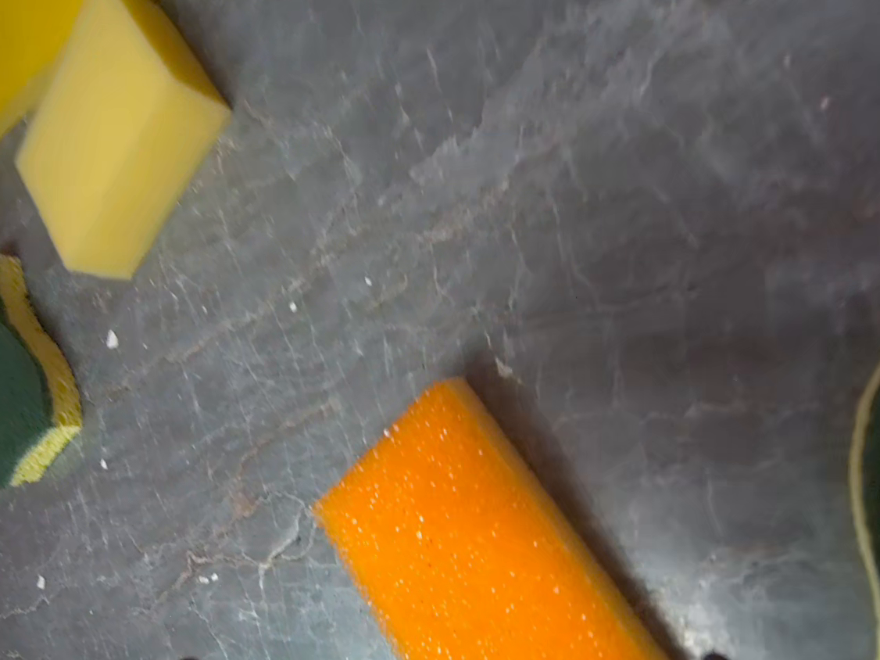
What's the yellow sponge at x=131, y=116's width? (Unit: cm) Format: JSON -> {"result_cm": 7.5}
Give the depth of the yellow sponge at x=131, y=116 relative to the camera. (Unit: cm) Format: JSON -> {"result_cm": 21.2}
